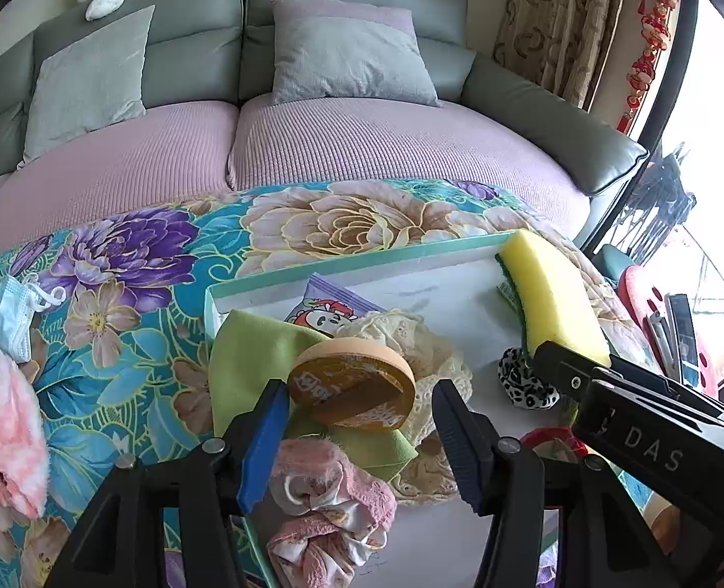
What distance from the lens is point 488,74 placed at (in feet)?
2.607

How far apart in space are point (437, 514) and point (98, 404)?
230 mm

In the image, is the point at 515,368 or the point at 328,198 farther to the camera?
the point at 328,198

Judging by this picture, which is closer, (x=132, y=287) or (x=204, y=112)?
(x=132, y=287)

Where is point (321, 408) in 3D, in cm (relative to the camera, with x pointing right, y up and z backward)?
(-1.6, -4.5, -11.7)

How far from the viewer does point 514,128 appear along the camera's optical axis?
0.718 m

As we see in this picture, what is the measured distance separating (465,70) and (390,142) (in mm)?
710

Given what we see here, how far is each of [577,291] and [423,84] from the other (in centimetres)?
69.6

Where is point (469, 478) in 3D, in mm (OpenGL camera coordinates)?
(30, -50, -71)

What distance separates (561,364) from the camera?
0.115 meters

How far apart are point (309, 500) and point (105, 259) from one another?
283 mm

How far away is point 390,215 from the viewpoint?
1.037 ft

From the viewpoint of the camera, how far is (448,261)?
0.865 ft

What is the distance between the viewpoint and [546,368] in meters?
0.126

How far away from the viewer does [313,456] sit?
114 mm

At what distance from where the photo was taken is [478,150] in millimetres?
508

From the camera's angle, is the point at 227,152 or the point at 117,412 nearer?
the point at 117,412

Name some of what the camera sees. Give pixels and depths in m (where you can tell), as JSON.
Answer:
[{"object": "green cloth", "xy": [257, 348], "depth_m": 0.135}, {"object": "cream lace scrunchie", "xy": [410, 338]}, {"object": "floral worktop cloth", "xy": [122, 363], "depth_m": 0.170}]
